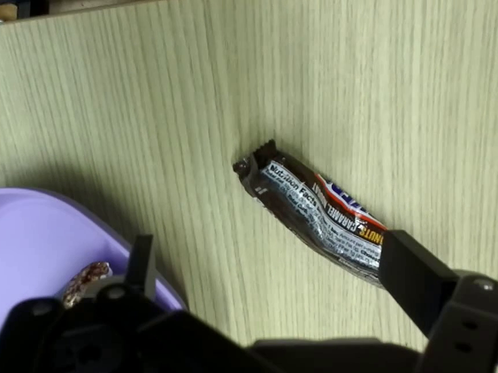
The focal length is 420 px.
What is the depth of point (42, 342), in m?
0.093
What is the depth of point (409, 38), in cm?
21.5
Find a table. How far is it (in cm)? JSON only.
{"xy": [191, 115], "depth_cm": 23.9}
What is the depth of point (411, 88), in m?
0.222
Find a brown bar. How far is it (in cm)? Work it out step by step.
Position in the image: (306, 212)
Edge pixels: (297, 236), (339, 186)
Span in the image = sqrt((339 - 297)**2 + (236 - 186)**2) = 65 px
Real span ~ 3.8 cm
Distance from the camera = focal length * real span / span in the image = 420 * 3.8 / 65 = 24.6 cm
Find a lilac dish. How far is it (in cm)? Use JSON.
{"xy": [12, 252], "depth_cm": 28.0}
